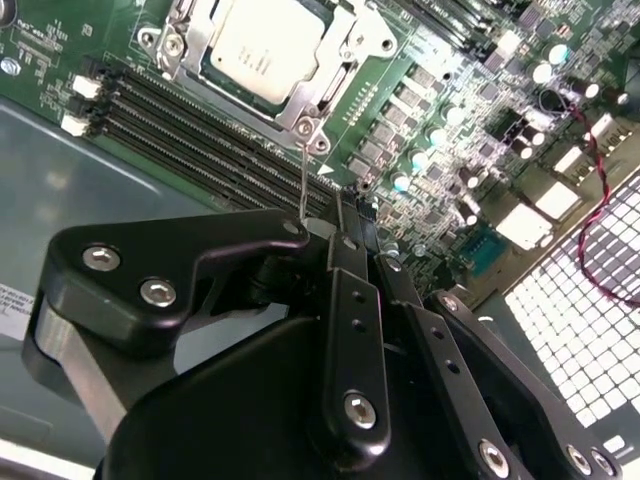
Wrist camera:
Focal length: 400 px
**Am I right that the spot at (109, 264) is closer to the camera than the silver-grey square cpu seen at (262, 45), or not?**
Yes.

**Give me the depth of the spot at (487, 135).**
Looks like 19.9 cm.

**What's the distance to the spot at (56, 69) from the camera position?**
About 18.8 cm.

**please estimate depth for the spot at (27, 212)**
15.3 cm or so.

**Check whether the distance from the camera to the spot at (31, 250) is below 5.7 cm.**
No.

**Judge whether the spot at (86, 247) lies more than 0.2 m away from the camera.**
No.

